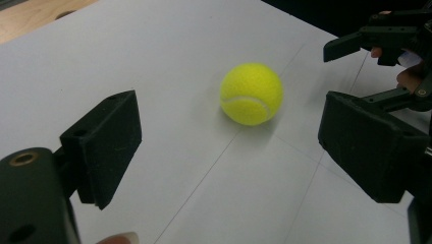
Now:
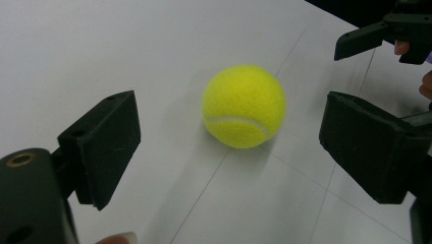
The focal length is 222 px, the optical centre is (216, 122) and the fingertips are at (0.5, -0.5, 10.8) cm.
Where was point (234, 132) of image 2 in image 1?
[243, 108]
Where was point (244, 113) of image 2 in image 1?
[250, 93]
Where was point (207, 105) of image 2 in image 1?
[224, 90]
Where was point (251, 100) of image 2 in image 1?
[255, 84]
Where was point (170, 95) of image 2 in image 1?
[194, 89]
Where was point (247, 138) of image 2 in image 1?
[253, 113]
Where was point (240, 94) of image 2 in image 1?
[248, 80]
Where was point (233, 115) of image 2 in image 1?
[243, 95]
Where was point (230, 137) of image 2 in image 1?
[241, 113]
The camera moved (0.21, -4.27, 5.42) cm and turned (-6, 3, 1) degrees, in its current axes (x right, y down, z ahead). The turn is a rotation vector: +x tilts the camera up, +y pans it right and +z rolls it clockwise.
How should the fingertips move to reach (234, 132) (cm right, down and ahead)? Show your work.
Same point in image 1: (243, 108)
Lens distortion: small
With the camera's turn undone = (243, 108) rotated by (6, -3, -1) degrees = (231, 84)
Disparity in y = 84 - 132 = -48 px
Pixels from centre = 84 - 122 = -38 px
Depth = (focal length * move down - pixels from centre * move ahead) / disparity = (222 * (-4.27) - (-38) * 5.42) / (-48) = (-947.94 - (-205.96)) / (-48) = -741.98 / (-48) = 15.5 cm
Right of the camera = (x - centre x) * depth / focal length = (234 - 216) * 15.5 / 222 = 1.3 cm
Down from the camera = (y - centre y) * depth / focal length = (132 - 122) * 15.5 / 222 = 0.7 cm
From the fingertips = (right, down, depth) - fingertips = (1.3, 0.7, 15.5) - (0.5, -0.5, 10.8) = (0.8, 1.2, 4.7) cm
Would closing now pinch that exact spot? no
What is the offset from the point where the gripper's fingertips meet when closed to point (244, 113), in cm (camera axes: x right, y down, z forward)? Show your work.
Same point in image 1: (250, 93)
Lens distortion: small
With the camera's turn undone = (250, 93) rotated by (6, -3, -1) degrees = (238, 69)
Disparity in y = 69 - 113 = -44 px
Pixels from centre = 69 - 122 = -53 px
Depth = (focal length * move down - pixels from centre * move ahead) / disparity = (222 * (-4.27) - (-53) * 5.42) / (-44) = (-947.94 - (-287.26)) / (-44) = -660.68 / (-44) = 15.0 cm
Right of the camera = (x - centre x) * depth / focal length = (244 - 216) * 15.0 / 222 = 1.9 cm
Down from the camera = (y - centre y) * depth / focal length = (113 - 122) * 15.0 / 222 = -0.6 cm
From the fingertips = (right, down, depth) - fingertips = (1.9, -0.6, 15.0) - (0.5, -0.5, 10.8) = (1.4, -0.1, 4.2) cm
Would closing now pinch that exact spot? no
